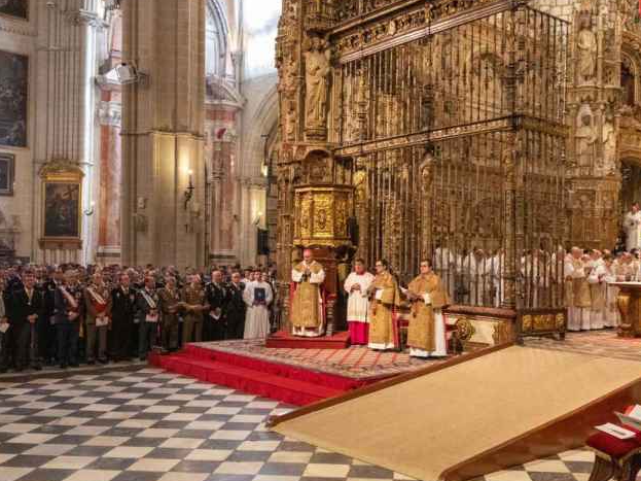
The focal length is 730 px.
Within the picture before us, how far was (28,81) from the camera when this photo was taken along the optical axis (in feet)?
81.1

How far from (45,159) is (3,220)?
7.95 ft

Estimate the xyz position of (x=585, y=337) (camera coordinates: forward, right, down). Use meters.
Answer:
(10.92, 4.05, 1.47)

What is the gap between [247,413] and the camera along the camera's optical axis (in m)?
8.59

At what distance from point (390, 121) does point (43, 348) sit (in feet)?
22.0

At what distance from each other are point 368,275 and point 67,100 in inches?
660

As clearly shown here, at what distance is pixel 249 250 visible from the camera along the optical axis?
1191 inches

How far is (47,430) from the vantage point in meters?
7.75

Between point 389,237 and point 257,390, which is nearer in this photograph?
point 257,390

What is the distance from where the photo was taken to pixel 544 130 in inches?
386

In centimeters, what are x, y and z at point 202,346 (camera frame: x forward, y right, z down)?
(1191, -190, 172)

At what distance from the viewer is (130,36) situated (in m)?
20.1

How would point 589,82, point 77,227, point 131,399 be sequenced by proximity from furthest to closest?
point 77,227
point 589,82
point 131,399

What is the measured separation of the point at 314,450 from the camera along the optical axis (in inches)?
270

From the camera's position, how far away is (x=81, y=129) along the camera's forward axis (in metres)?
24.9

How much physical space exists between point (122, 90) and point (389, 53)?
34.2 feet

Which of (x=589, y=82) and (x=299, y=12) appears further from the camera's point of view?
(x=589, y=82)

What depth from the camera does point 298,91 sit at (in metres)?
13.3

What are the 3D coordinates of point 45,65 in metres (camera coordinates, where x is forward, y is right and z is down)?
(24.70, -9.04, -5.77)

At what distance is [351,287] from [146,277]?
4005mm

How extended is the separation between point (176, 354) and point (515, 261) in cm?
587

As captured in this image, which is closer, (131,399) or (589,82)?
(131,399)

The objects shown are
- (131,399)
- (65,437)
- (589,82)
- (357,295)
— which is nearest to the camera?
(65,437)
